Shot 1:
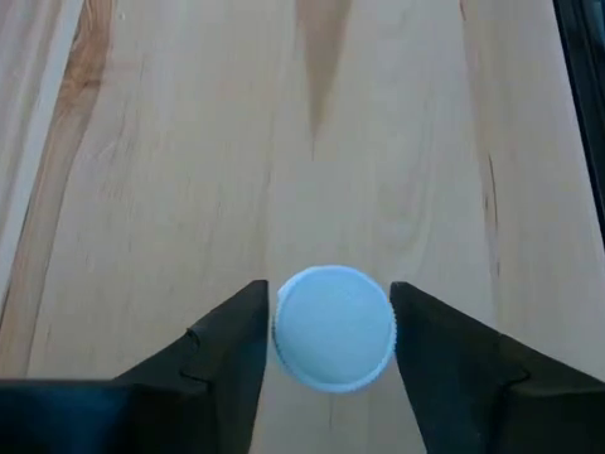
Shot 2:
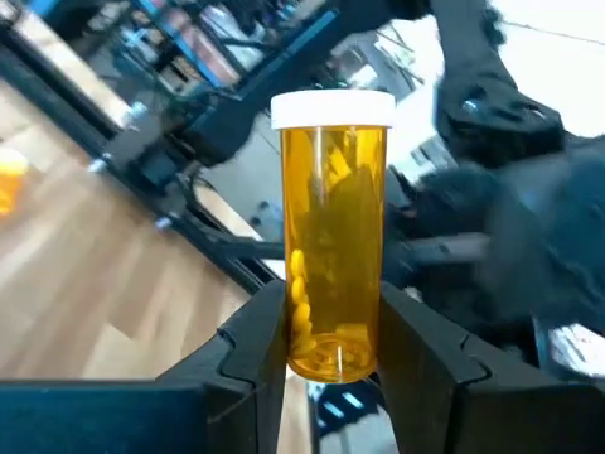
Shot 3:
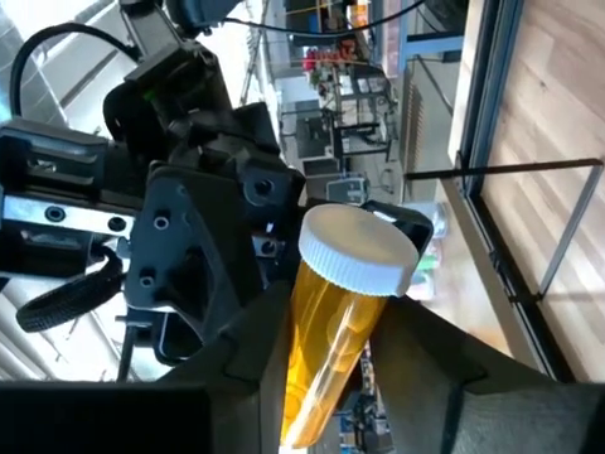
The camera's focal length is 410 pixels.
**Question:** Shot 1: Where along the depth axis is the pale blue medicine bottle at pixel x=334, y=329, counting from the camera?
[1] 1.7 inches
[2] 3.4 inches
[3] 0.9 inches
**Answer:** 2

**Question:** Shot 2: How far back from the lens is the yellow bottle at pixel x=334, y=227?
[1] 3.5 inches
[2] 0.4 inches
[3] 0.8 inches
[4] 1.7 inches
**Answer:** 1

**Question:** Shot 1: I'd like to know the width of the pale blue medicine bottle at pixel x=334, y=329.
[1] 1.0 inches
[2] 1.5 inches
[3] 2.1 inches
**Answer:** 1

